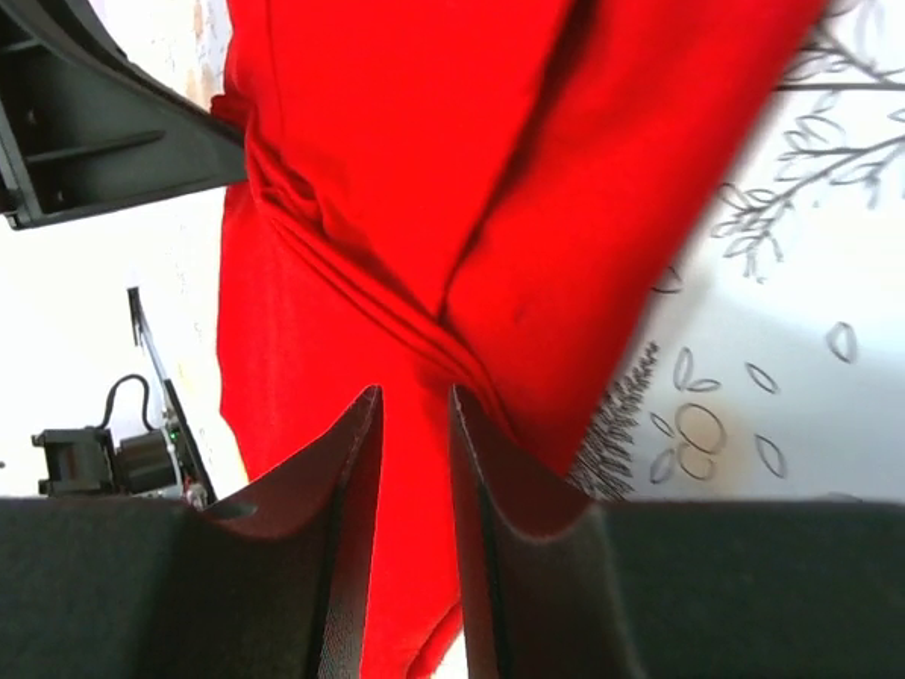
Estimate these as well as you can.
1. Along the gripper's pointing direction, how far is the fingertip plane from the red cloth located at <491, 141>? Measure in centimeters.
2.4
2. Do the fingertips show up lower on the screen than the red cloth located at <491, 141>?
yes
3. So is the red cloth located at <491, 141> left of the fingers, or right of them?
right
